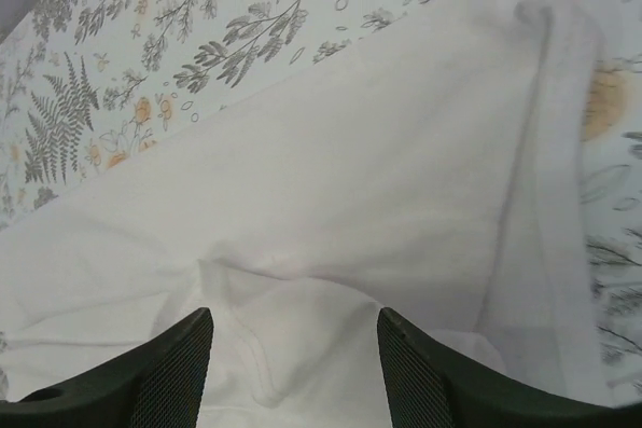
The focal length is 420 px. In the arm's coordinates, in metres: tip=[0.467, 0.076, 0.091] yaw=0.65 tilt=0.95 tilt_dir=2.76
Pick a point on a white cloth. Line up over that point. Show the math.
White cloth: at (351, 188)
Going straight down, the gripper lands at: (384, 289)
Gap right in the picture ≈ -0.019 m
Gap up in the picture ≈ 0.050 m
Picture right, in the arm's axes = (cos(yaw), sin(yaw)) = (cos(0.65), sin(0.65)) = (0.796, 0.605)
Picture up, in the arm's axes = (-sin(yaw), cos(yaw)) = (-0.605, 0.796)
Move = gap right × picture right + gap up × picture up = -0.019 × (0.796, 0.605) + 0.050 × (-0.605, 0.796) = (-0.045, 0.028) m
Goal = tip + move = (0.467, 0.076) + (-0.045, 0.028) = (0.422, 0.104) m
Distance to move = √((-0.045)² + 0.028²) = 0.053 m
Lined up before moving (within 0.02 m)? 0.053 ≥ 0.02, so no
